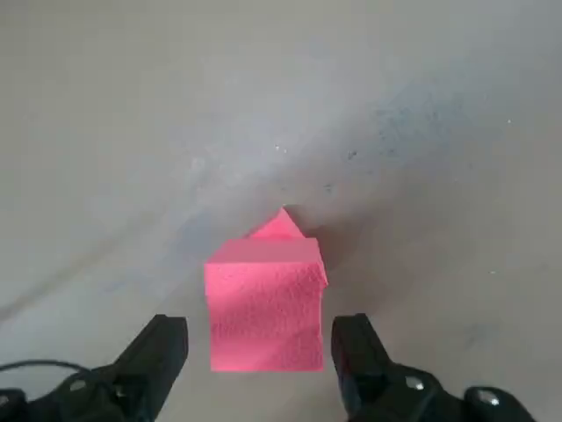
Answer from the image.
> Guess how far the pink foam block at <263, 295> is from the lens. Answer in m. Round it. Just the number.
0.17
